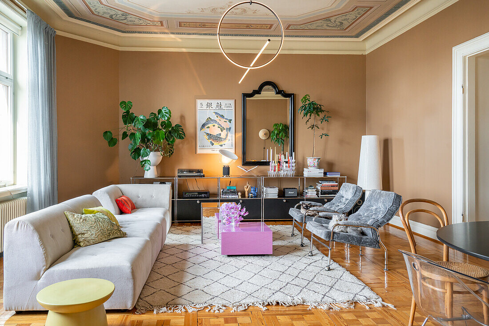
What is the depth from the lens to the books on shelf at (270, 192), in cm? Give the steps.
Edge pixels: (263, 192), (278, 192)
Physical size parallel to the image plane: about 27.0 cm
Apparent size = 278 - 263 = 15 px
Focal length: about 330 px
Depth = focal length * physical size / apparent size = 330 * 27.0 / 15 = 594.0 cm
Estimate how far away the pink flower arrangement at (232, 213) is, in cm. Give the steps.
Edge pixels: (219, 213), (248, 213)
Physical size parallel to the image plane: about 36.6 cm
Apparent size = 248 - 219 = 29 px
Depth = focal length * physical size / apparent size = 330 * 36.6 / 29 = 416.5 cm
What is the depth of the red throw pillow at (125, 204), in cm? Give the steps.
Edge pixels: (119, 197), (131, 213)
Physical size parallel to the image plane: about 26.2 cm
Apparent size = sqrt((131 - 119)^2 + (213 - 197)^2) = 20 px
Depth = focal length * physical size / apparent size = 330 * 26.2 / 20 = 432.3 cm
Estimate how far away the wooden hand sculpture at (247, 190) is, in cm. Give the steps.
Edge pixels: (248, 182), (245, 197)
Physical size parallel to the image plane: about 28.8 cm
Apparent size = sqrt((248 - 245)^2 + (197 - 182)^2) = 15 px
Depth = focal length * physical size / apparent size = 330 * 28.8 / 15 = 633.6 cm
